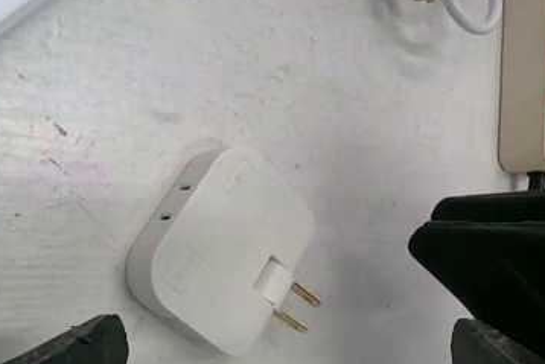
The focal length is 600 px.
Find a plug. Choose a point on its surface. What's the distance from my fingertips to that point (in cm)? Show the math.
Where the fingertips would meet: at (286, 332), depth ≈ 14.9 cm
Plug: at (213, 262), depth ≈ 20.1 cm
Forward = object depth - fingertip depth = 20.1 - 14.9 = 5.2 cm
Right of the fingertips ≈ -2.6 cm
Down from the fingertips ≈ -1.7 cm
Distance = √(forward² + right² + down²) = √(5.2² + (-2.6)² + (-1.7)²) = 6.1 cm
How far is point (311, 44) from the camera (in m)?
0.250
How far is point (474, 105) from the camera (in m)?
0.339
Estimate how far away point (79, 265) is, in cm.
18.5
